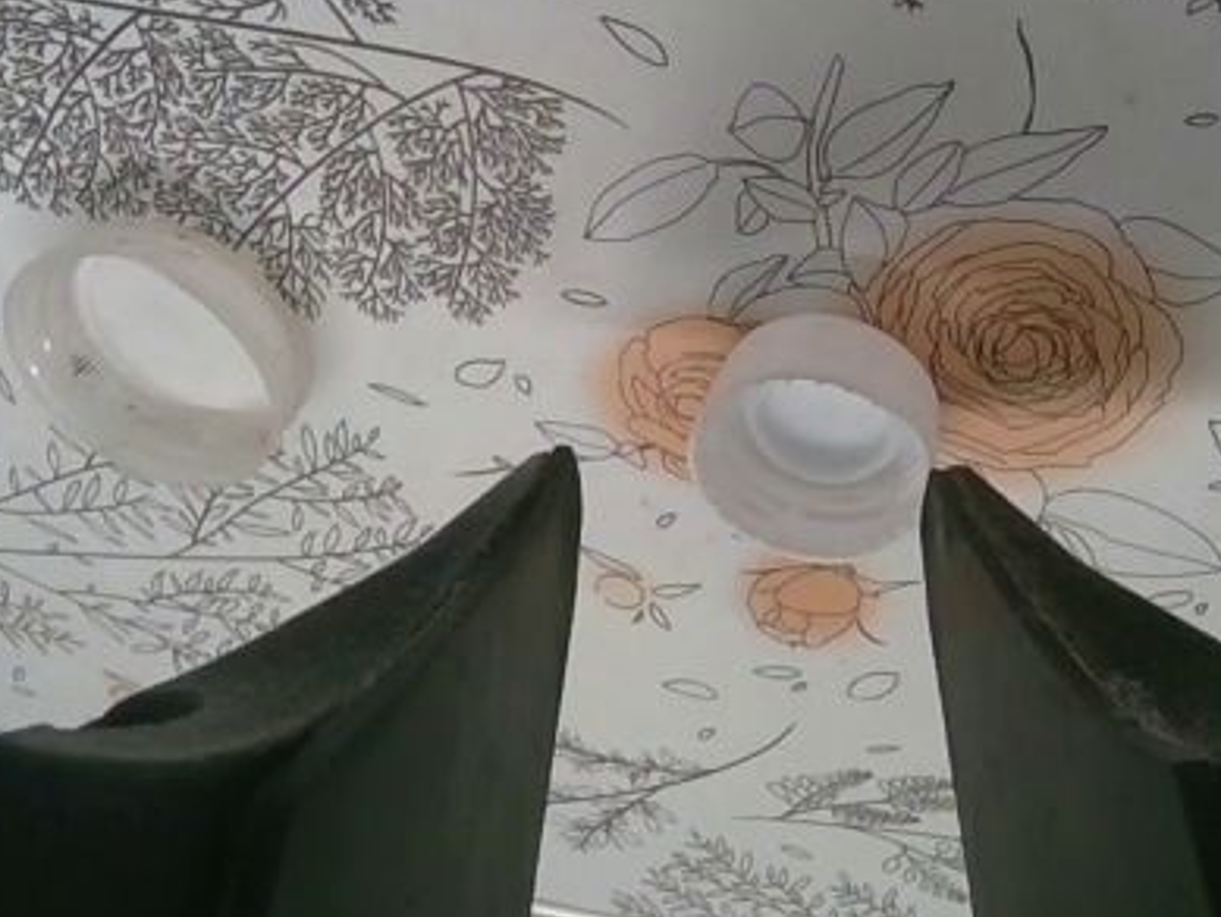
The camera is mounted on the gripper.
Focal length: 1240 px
At what distance from the camera does the white round plastic cap near (x=152, y=337) appear? -> approx. 17.4 cm
What's the minimum gripper opening that fits around the white round plastic cap near (x=152, y=337)? -> approx. 4.0 cm
